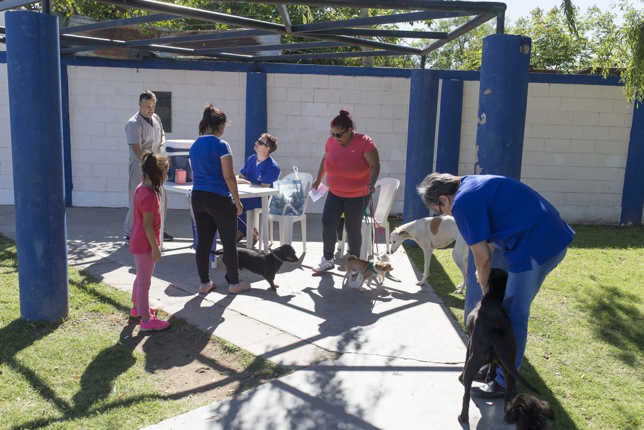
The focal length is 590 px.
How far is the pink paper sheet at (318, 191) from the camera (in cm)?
712.5
